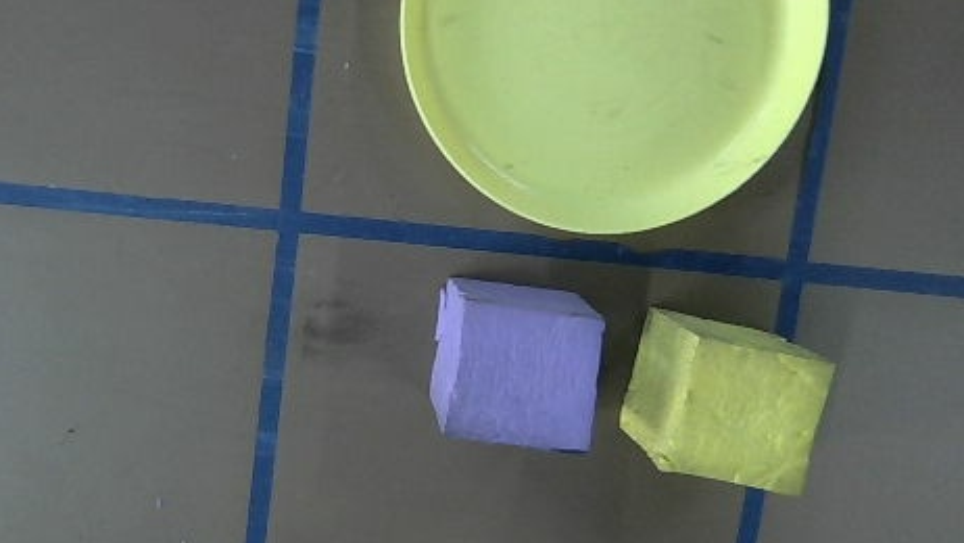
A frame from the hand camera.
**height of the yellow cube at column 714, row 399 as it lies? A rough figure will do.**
About 0.06 meters

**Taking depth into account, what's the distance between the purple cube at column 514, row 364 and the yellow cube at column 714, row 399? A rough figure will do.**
About 0.08 meters

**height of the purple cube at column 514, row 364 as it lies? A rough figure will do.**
About 0.06 meters

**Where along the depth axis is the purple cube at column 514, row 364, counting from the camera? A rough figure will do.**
About 0.39 meters

